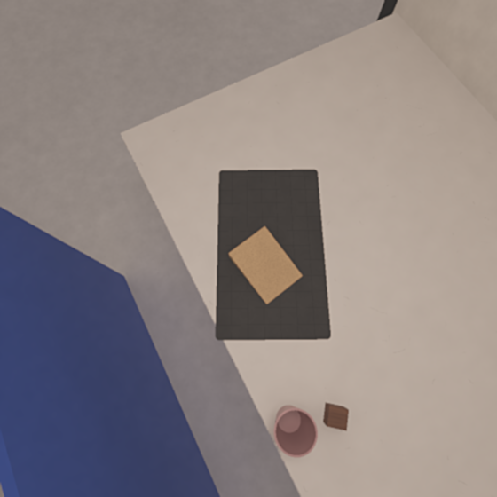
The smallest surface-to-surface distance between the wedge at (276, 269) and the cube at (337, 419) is 21.6 centimeters.
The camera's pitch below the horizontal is 73°.
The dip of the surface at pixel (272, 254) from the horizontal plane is 13°.
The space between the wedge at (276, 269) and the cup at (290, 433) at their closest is 19.3 centimeters.
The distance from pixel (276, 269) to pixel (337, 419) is 30.0 centimeters.
